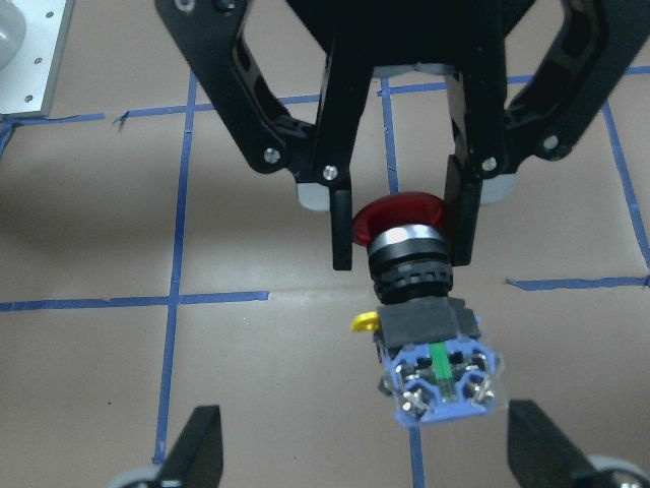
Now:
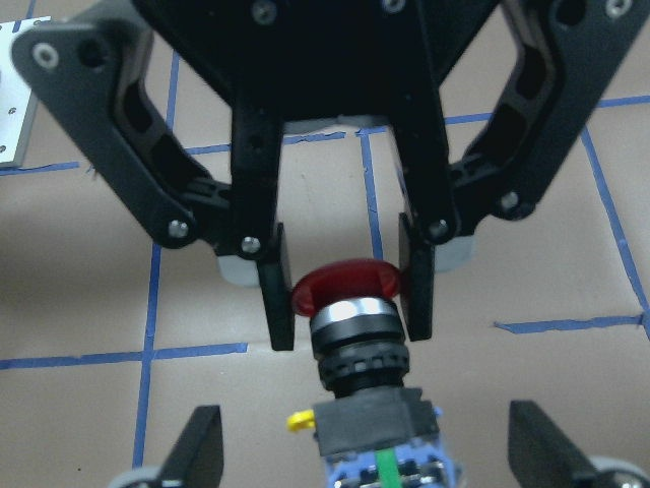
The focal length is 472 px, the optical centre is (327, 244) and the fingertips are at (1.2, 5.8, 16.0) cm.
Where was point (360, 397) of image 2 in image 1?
[416, 303]
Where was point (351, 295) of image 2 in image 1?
[405, 222]
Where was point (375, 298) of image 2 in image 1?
[425, 225]
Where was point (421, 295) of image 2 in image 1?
[466, 224]
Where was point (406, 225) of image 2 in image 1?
[457, 163]
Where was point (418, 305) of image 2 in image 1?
[463, 233]
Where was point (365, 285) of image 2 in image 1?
[416, 215]
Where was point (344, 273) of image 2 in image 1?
[398, 205]
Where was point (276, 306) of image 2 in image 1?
[342, 229]
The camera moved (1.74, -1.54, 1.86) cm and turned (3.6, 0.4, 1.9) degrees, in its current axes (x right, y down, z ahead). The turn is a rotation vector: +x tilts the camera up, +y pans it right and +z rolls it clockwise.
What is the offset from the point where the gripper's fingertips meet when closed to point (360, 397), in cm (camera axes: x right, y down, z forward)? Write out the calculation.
Same point in image 1: (416, 303)
Lens distortion: small
With the camera's turn undone = (416, 303) rotated by (-3.6, -0.4, -1.9) degrees = (416, 330)
Disparity in y = 330 - 397 = -67 px
Pixels from centre = 330 - 244 = 86 px
Depth = (focal length * move down - pixels from centre * move ahead) / disparity = (472 * (-1.54) - 86 * 1.86) / (-67) = (-726.88 - 159.96) / (-67) = -886.84 / (-67) = 13.2 cm
Right of the camera = (x - centre x) * depth / focal length = (360 - 327) * 13.2 / 472 = 0.9 cm
Down from the camera = (y - centre y) * depth / focal length = (397 - 244) * 13.2 / 472 = 4.3 cm
From the fingertips = (right, down, depth) - fingertips = (0.9, 4.3, 13.2) - (1.2, 5.8, 16.0) = (-0.3, -1.5, -2.8) cm
Between the fingers? maybe
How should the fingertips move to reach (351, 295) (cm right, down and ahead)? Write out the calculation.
Same point in image 1: (405, 222)
Lens distortion: small
With the camera's turn undone = (405, 222) rotated by (-3.6, -0.4, -1.9) degrees = (401, 249)
Disparity in x = 401 - 351 = 50 px
Pixels from centre = 401 - 327 = 74 px
Depth = (focal length * move right - pixels from centre * move ahead) / disparity = (472 * 1.74 - 74 * 1.86) / 50 = (821.28 - 137.64) / 50 = 683.64 / 50 = 13.7 cm
Right of the camera = (x - centre x) * depth / focal length = (351 - 327) * 13.7 / 472 = 0.7 cm
Down from the camera = (y - centre y) * depth / focal length = (295 - 244) * 13.7 / 472 = 1.5 cm
From the fingertips = (right, down, depth) - fingertips = (0.7, 1.5, 13.7) - (1.2, 5.8, 16.0) = (-0.5, -4.3, -2.3) cm
Between the fingers? no
